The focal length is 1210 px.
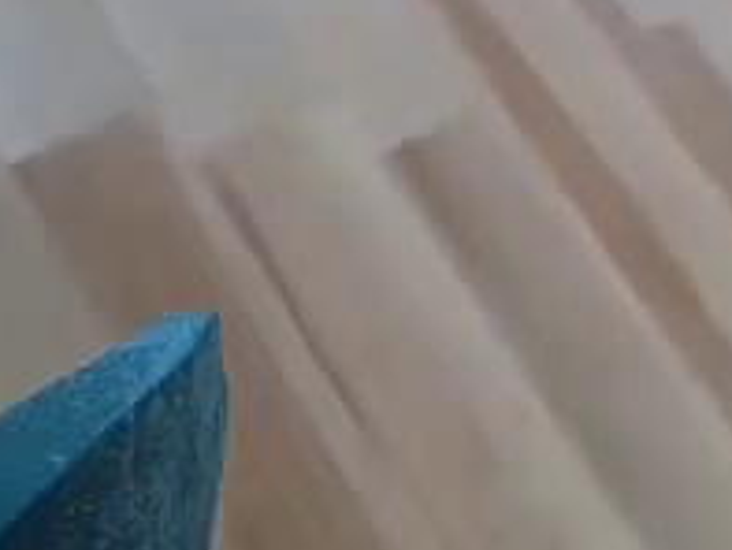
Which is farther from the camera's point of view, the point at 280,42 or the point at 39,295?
the point at 280,42

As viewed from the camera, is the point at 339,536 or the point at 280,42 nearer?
the point at 339,536

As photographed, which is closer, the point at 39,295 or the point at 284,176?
the point at 39,295

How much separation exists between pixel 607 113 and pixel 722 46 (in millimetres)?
52

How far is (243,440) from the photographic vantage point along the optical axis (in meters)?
0.32

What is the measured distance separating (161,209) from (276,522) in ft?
0.29

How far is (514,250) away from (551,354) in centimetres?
3.2

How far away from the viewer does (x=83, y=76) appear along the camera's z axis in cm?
34.2

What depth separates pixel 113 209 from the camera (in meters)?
0.33

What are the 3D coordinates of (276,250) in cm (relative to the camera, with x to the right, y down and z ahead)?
(-2.3, -0.7, 33.4)

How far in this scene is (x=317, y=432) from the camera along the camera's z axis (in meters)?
0.32

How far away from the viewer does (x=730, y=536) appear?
1.076ft

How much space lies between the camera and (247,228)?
33.5cm

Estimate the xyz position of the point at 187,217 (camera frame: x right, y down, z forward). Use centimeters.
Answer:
(-4.7, -1.6, 33.3)

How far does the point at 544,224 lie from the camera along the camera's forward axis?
351 mm

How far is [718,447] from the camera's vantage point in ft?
1.10

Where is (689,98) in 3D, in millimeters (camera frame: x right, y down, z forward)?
(103, -56, 374)

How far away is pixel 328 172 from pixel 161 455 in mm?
256

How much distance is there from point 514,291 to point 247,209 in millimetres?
78

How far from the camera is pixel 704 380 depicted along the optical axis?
34.2cm

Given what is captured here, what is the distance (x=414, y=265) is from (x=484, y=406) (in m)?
0.04
